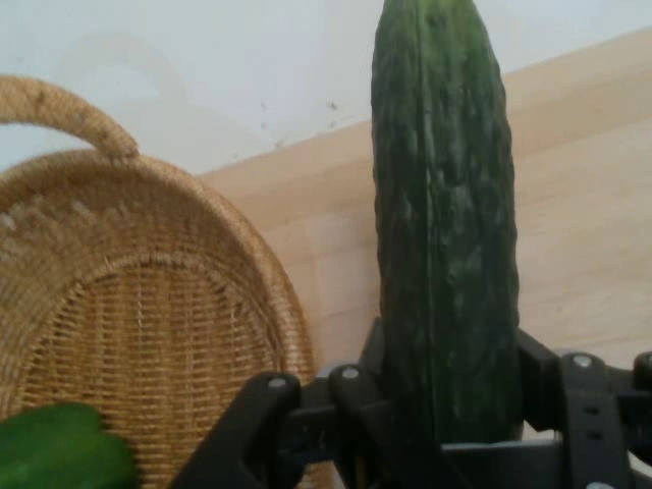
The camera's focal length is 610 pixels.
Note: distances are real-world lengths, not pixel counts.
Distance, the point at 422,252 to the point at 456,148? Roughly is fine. about 25 millimetres
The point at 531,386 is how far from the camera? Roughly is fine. about 146 millimetres
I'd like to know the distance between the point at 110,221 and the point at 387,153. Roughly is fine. about 254 millimetres
